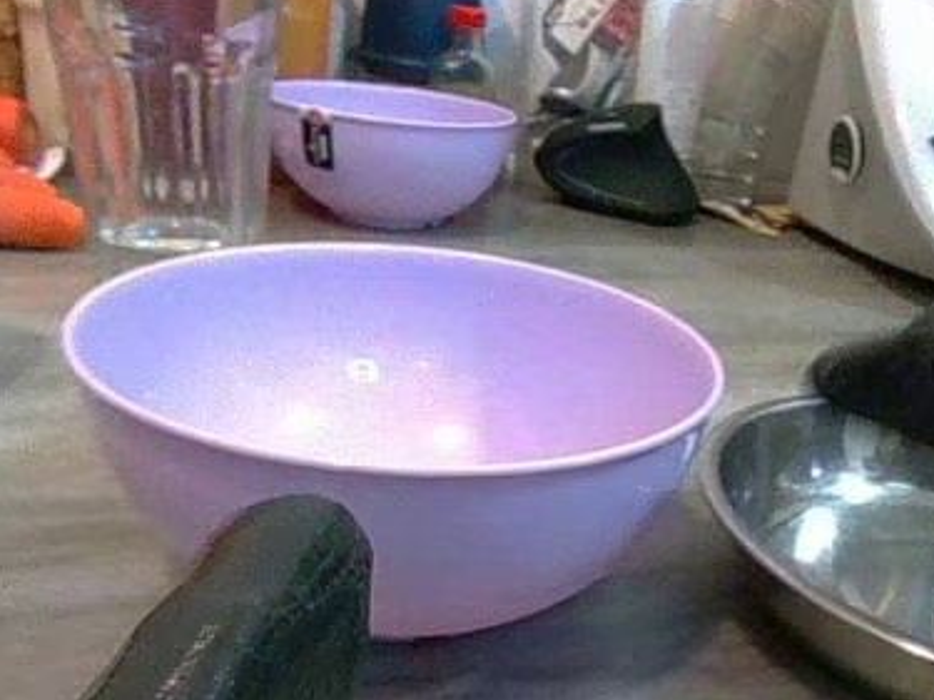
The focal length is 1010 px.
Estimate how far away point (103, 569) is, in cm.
23.6
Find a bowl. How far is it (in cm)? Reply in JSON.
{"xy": [501, 412], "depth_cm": 28.0}
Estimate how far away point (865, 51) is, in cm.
54.6
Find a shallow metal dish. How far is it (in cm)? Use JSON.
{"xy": [860, 519], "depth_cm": 28.6}
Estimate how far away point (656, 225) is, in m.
0.648
